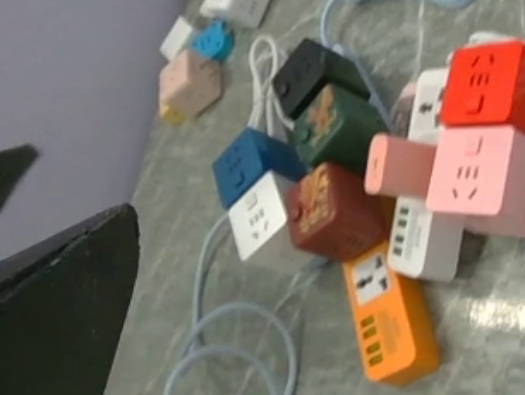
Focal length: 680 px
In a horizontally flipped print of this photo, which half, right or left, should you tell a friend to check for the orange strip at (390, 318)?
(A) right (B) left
B
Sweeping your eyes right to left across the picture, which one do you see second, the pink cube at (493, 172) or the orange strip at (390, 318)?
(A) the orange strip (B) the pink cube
A
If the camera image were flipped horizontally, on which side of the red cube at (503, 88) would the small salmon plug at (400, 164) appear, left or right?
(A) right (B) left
A
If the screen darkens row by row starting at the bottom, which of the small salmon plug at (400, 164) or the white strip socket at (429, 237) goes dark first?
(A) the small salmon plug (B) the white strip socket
B
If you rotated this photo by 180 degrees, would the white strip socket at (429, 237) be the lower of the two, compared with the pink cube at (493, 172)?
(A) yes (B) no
B
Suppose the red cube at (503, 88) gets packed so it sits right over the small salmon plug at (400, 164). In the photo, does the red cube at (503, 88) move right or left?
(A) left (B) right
A
